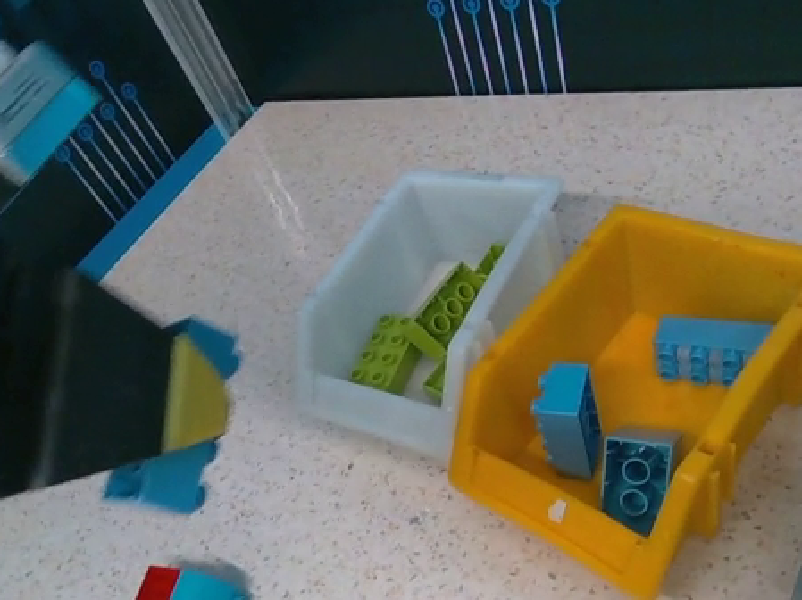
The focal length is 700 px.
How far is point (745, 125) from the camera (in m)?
0.510
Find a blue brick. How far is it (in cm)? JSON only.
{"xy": [565, 408], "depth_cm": 33.7}
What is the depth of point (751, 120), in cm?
51.1
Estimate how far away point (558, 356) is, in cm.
39.1
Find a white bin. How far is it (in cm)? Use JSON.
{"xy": [438, 220], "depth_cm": 50.0}
